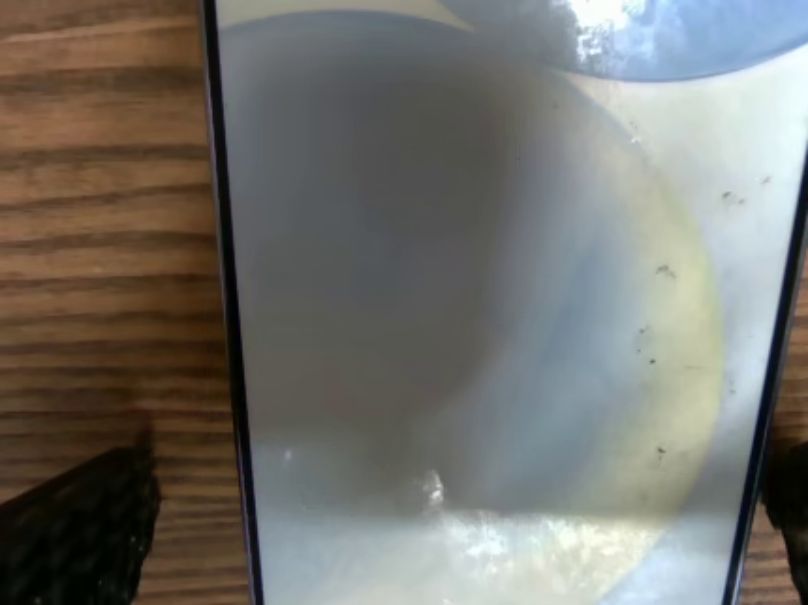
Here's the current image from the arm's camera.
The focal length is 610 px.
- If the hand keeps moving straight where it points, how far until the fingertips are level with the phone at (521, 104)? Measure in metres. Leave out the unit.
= 0.005
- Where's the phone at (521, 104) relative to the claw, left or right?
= right
